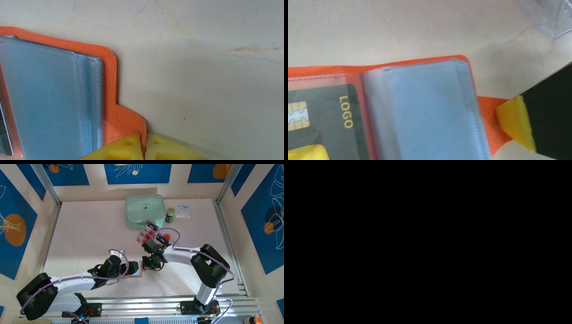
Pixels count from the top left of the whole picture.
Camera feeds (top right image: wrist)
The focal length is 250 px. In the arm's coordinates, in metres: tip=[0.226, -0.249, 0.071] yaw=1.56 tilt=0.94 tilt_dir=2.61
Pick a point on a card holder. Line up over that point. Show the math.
Card holder: pixel (423, 134)
Spot straight below the gripper: (403, 155)
Error right in the image ~ 0.010 m
Error up in the image ~ 0.010 m
Image right, in the arm's axes = (cos(yaw), sin(yaw)) = (cos(1.56), sin(1.56)) = (0.011, 1.000)
Image up, in the arm's axes = (-sin(yaw), cos(yaw)) = (-1.000, 0.011)
Move = error right * image right + error up * image up = 0.010 * (0.011, 1.000) + 0.010 * (-1.000, 0.011) = (-0.010, 0.010) m
Target = tip + move = (0.226, -0.249) + (-0.010, 0.010) = (0.216, -0.239) m
Length of the move = sqrt((-0.010)**2 + 0.010**2) = 0.014 m
Lined up before moving (within 0.02 m)? 0.014 < 0.02, so yes
